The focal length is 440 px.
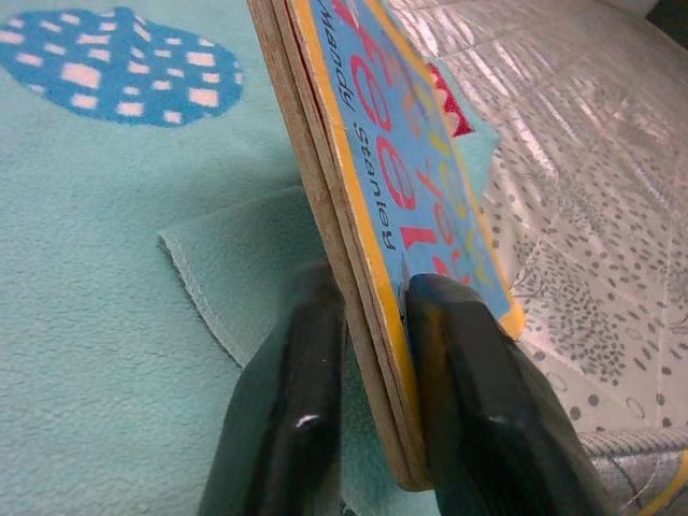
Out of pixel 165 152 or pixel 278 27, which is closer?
pixel 278 27

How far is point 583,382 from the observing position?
22.1 cm

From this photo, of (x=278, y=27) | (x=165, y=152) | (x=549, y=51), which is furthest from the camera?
(x=549, y=51)

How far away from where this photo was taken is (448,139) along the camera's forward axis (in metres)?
0.255

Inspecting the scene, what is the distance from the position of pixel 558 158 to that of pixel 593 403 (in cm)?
27.2

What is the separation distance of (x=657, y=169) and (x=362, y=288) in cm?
55.7

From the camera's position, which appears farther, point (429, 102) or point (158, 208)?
point (429, 102)

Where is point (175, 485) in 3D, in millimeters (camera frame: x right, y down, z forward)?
(-47, 61, 118)

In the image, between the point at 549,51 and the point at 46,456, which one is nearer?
the point at 46,456

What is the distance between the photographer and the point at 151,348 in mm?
142

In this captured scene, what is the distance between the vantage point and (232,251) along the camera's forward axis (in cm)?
18.1

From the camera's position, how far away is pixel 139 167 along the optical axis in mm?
199

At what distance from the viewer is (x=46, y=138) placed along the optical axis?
0.192 metres

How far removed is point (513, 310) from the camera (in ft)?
0.761

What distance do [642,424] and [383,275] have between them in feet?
0.664

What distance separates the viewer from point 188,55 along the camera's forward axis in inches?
11.13

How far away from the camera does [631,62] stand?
89.2 centimetres

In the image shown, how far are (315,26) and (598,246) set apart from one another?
0.297 meters

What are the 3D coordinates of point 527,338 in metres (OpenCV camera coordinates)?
(0.092, 0.041, 0.227)

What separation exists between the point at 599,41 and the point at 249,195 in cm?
102.1

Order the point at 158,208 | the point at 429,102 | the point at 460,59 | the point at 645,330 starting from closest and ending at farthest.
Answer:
the point at 158,208
the point at 429,102
the point at 645,330
the point at 460,59

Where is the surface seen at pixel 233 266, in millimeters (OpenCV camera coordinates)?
(-46, 3, 176)

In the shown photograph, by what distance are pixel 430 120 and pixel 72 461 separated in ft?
0.658
